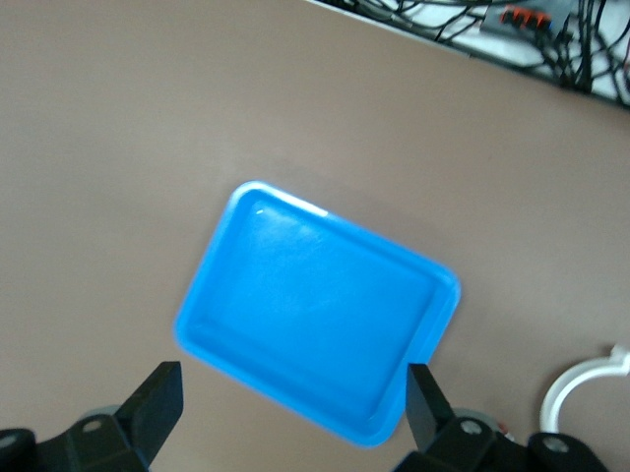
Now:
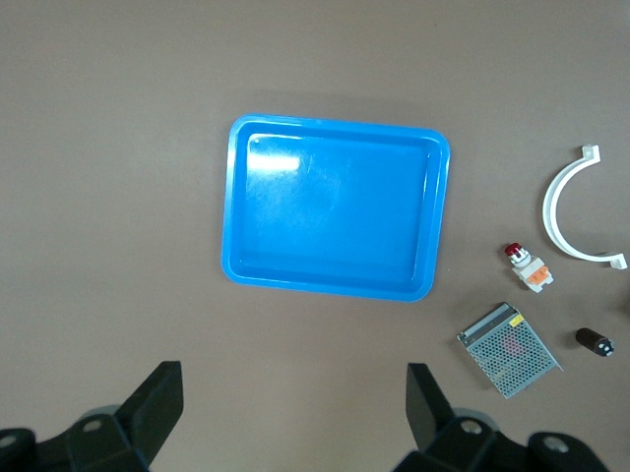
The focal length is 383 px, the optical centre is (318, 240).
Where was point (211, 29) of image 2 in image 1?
[258, 81]
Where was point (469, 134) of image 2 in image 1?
[488, 284]
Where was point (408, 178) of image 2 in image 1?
[405, 306]
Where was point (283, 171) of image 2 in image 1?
[277, 249]
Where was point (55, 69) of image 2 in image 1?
[95, 68]
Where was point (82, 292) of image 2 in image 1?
[30, 292]
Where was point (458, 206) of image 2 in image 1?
[450, 358]
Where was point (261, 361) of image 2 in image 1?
[179, 439]
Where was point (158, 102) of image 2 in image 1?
[179, 134]
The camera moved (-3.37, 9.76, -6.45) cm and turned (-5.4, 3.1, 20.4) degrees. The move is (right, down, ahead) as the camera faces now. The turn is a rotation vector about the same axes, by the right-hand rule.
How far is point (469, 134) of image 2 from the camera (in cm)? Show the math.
Same point in image 1: (488, 284)
Lens distortion: small
Corrected for the turn = (488, 284) rotated by (5.4, -3.1, -20.4) degrees = (463, 191)
Parallax in y = 191 - 134 = 57 px
Pixels from centre = 191 - 240 = -49 px
Depth = (focal length * move down - pixels from centre * move ahead) / parallax = (383 * 9.76 - (-49) * (-6.45)) / 57 = (3738.08 - 316.05) / 57 = 3422.03 / 57 = 60.0 cm
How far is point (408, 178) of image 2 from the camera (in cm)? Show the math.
Same point in image 1: (405, 306)
Lens distortion: small
Corrected for the turn = (405, 306) rotated by (5.4, -3.1, -20.4) degrees = (394, 239)
Parallax in y = 239 - 178 = 61 px
Pixels from centre = 239 - 240 = -1 px
Depth = (focal length * move down - pixels from centre * move ahead) / parallax = (383 * 9.76 - (-1) * (-6.45)) / 61 = (3738.08 - 6.45) / 61 = 3731.63 / 61 = 61.2 cm
